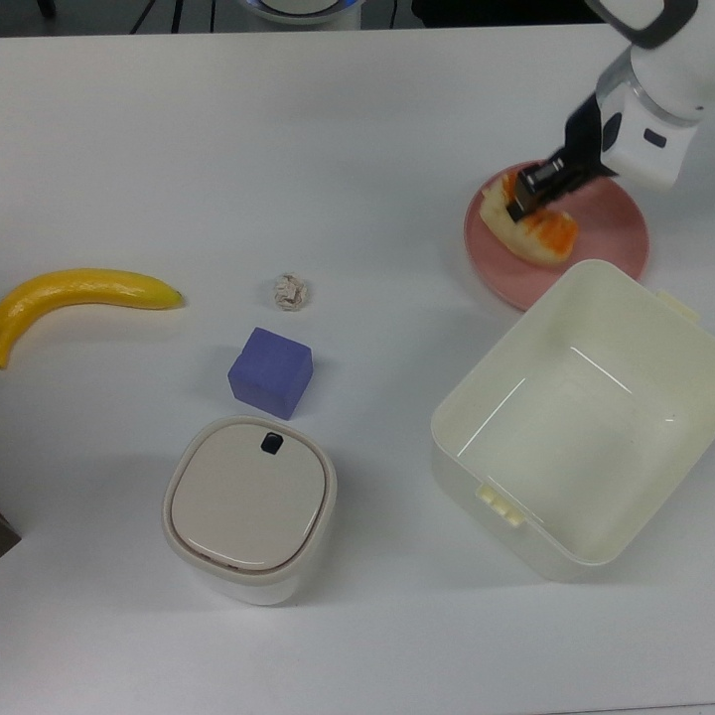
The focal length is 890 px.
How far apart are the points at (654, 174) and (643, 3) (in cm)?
13.4
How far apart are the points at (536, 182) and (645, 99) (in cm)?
13.3
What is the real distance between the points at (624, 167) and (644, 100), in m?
0.06
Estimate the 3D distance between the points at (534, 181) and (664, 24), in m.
0.19
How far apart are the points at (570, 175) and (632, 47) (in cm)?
13.9
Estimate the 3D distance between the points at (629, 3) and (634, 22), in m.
0.01
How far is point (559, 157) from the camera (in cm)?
82.4
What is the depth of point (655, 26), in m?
0.68
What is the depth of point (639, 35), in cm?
68.7
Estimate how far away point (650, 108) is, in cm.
72.5
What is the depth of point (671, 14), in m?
0.66
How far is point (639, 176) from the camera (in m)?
0.73
